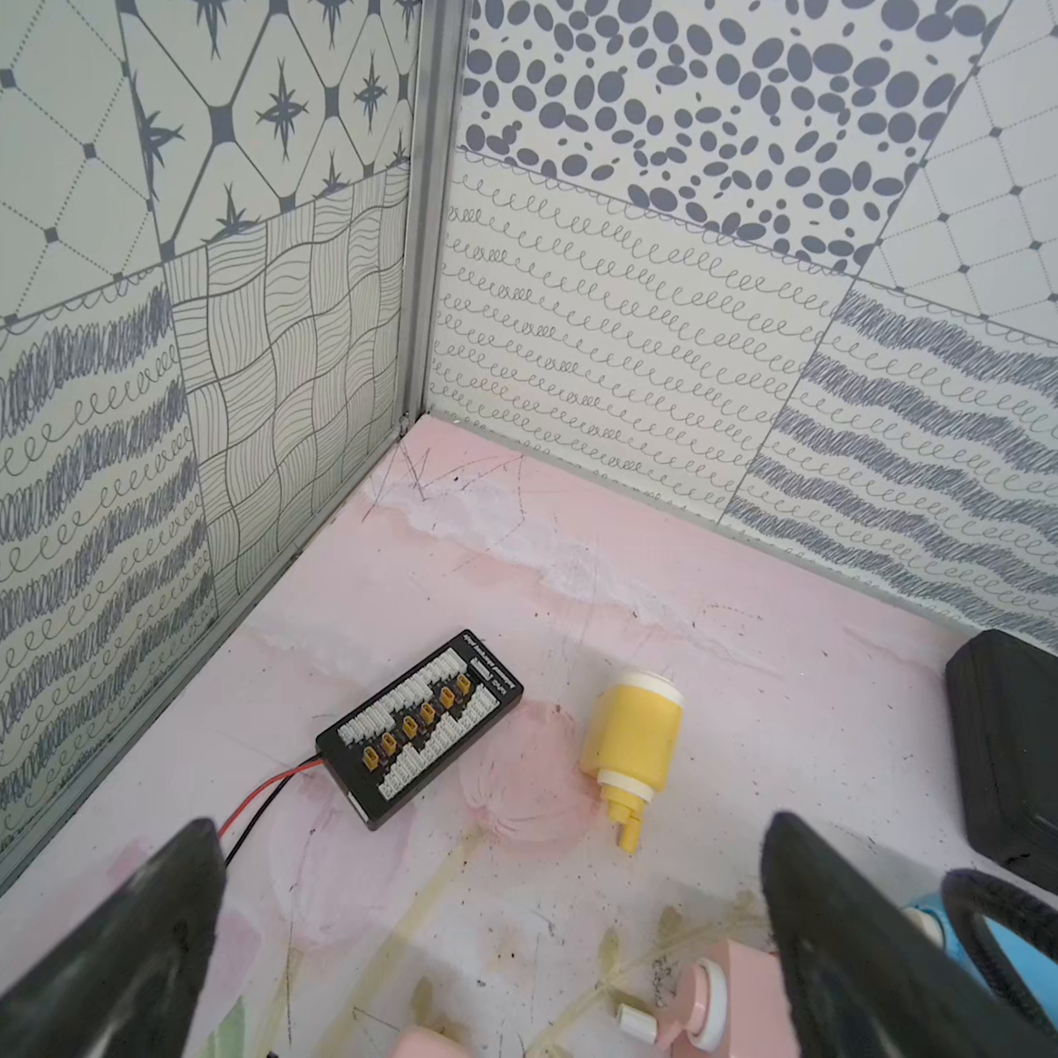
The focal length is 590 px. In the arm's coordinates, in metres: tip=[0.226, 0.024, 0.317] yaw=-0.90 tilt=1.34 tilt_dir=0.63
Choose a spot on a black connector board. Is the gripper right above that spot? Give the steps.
Black connector board: at (416, 724)
Where the gripper would land: below the image
Offset right in the image ≈ -0.003 m
Offset up in the image ≈ 0.190 m
Image right, in the arm's axes = (cos(yaw), sin(yaw)) = (cos(-0.90), sin(-0.90)) = (0.622, -0.783)
Image up, in the arm's axes = (-sin(yaw), cos(yaw)) = (0.783, 0.622)
Move = offset right × image right + offset up × image up = -0.003 × (0.622, -0.783) + 0.190 × (0.783, 0.622) = (0.147, 0.121) m
Target = tip + move = (0.226, 0.024) + (0.147, 0.121) = (0.373, 0.145) m
Distance to move = √(0.147² + 0.121²) = 0.190 m
Lined up (within 0.02 m)? 0.190 ≥ 0.02, so no
